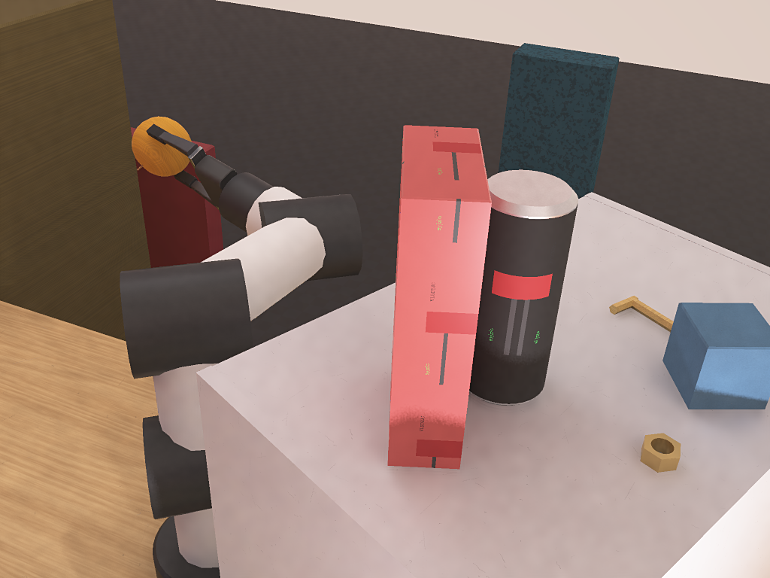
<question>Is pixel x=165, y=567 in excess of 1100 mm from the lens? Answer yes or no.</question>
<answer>No</answer>
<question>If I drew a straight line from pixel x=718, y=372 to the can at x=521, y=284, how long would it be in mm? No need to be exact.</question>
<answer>138 mm</answer>
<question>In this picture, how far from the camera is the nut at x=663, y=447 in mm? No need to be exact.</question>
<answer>450 mm</answer>
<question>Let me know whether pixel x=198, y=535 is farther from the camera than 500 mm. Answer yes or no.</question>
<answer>Yes</answer>
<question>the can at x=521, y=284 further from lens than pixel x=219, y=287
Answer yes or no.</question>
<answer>No</answer>
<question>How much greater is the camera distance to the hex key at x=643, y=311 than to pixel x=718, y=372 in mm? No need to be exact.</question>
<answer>97 mm</answer>
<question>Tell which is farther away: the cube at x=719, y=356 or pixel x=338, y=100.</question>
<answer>Pixel x=338, y=100</answer>
